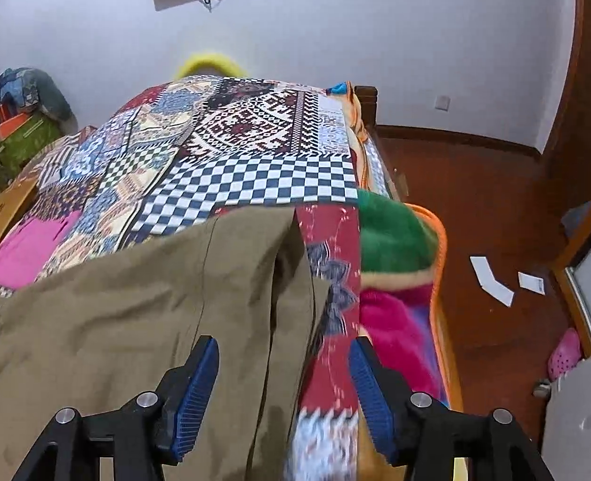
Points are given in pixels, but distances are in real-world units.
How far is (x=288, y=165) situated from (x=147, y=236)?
7.45 inches

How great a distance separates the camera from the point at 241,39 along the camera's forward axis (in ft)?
3.762

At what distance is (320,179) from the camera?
0.336 m

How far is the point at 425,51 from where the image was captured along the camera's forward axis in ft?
3.824

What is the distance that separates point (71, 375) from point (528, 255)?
1403 mm

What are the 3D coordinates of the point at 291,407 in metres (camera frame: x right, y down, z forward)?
(-0.002, 0.113, 0.175)

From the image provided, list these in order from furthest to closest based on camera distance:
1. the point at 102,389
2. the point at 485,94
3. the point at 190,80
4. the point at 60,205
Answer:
the point at 485,94, the point at 190,80, the point at 60,205, the point at 102,389

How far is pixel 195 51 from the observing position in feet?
3.815

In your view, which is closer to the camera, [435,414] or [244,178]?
[435,414]

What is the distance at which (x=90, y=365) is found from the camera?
0.561 ft

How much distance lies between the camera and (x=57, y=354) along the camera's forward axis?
17.5 cm

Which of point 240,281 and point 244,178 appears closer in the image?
point 240,281

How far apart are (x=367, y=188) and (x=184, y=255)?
0.258 meters

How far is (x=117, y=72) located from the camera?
1.162 meters

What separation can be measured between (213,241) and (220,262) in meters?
0.021

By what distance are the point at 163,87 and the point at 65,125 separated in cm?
130.1

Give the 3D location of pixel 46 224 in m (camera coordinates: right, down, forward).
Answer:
(-0.475, -0.047, 0.408)

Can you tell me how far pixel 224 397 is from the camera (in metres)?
0.172

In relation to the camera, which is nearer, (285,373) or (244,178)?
(285,373)

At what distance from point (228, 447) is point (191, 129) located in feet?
1.528

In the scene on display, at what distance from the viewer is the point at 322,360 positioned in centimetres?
22.0

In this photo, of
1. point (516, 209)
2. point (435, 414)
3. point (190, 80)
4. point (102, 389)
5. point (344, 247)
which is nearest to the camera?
point (435, 414)

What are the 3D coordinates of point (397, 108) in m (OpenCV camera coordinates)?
(0.568, -0.745, 1.436)
